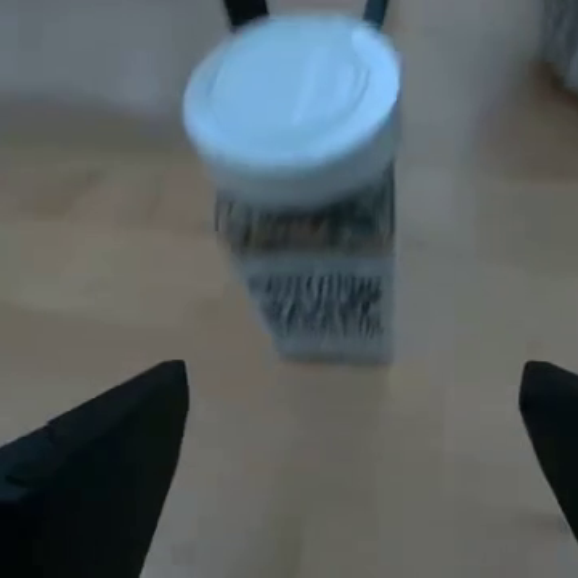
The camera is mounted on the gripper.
Is my end effector aligned on the bottle at (297,179) inside 3 centimeters? no
Compute the depth of the bottle at (297,179) in camera coordinates. No need to be exact. roughly 10 centimeters
